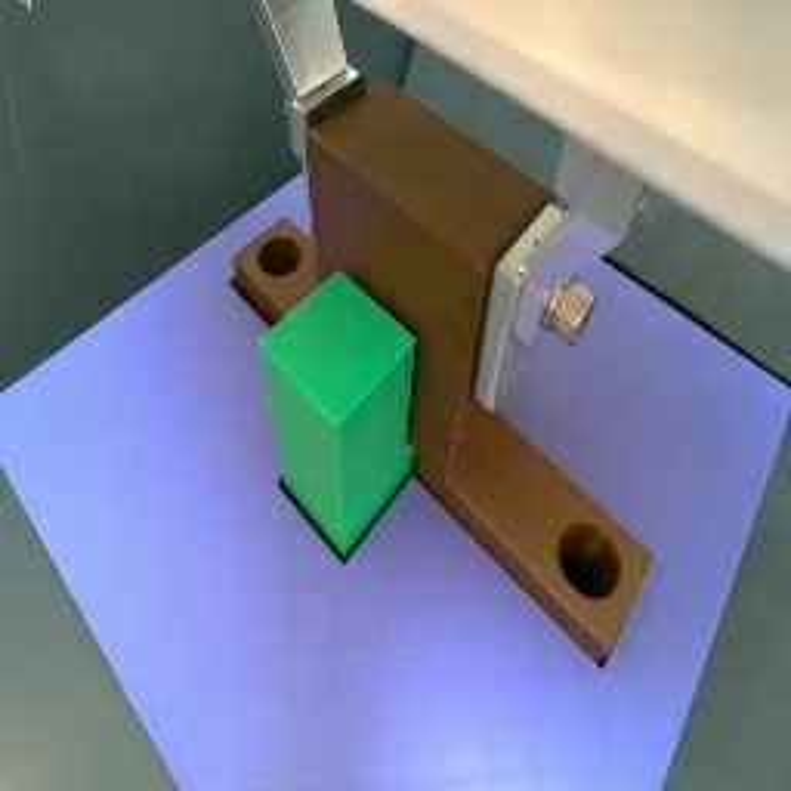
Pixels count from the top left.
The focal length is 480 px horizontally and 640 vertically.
[request] Jaw opening for the green block at <341, 406>?
[reply] 4.2 centimeters.
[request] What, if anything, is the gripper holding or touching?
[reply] The gripper's metal fingers are on either side of a brown block-shaped part with a flange at each end, and appear to be gripping it.
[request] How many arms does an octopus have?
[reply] Eight arms
[request] How much distance separates the camera from the green block at <341, 406>?
[reply] 11.8 centimeters.
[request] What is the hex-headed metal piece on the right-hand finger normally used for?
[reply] It looks like a bolt, which is normally used to fasten parts together.
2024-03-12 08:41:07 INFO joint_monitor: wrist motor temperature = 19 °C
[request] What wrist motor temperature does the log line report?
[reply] The log line reports a wrist motor temperature of 19 °C.
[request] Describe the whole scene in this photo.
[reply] A brown part with a tall middle and a low flange with a round hole at each end sits between two metal gripper fingers. A green rectangular block stands upright next to it, and both are on a bluish-purple flat surface. The area around that surface is dark grey-green.
